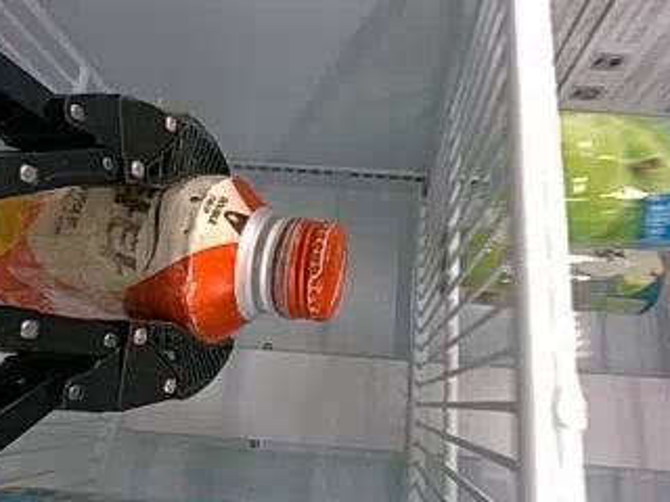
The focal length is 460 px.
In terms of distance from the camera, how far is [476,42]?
0.274m

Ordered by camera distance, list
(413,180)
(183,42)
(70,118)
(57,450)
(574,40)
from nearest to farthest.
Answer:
(70,118) < (574,40) < (183,42) < (57,450) < (413,180)

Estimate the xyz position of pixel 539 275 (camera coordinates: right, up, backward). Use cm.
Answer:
(5.6, -0.7, -12.1)

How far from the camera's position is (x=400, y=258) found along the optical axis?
1.604 feet

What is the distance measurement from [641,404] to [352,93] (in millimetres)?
394

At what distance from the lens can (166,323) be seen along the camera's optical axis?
0.139m

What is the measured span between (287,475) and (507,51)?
408 millimetres

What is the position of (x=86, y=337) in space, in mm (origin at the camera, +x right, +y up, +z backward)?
(-60, -21, -115)

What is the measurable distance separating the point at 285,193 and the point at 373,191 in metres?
0.098

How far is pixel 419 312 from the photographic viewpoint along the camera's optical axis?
44.0 cm

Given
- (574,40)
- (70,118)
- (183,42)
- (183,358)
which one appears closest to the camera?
(70,118)

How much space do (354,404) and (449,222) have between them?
0.721 ft

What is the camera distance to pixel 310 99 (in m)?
0.376

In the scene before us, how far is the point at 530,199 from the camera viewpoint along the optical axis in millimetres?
128

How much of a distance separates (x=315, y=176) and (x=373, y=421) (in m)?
0.257

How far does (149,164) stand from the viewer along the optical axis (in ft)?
0.458

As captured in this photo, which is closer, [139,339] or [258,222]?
[139,339]

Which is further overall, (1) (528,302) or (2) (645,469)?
(2) (645,469)

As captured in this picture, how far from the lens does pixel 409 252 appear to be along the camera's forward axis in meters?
0.490

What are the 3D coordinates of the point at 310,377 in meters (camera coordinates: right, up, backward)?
(-0.023, -0.123, -0.447)

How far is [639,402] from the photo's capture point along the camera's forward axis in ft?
1.351

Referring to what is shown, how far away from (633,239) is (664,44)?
7.91 inches

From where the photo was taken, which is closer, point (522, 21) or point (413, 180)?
point (522, 21)
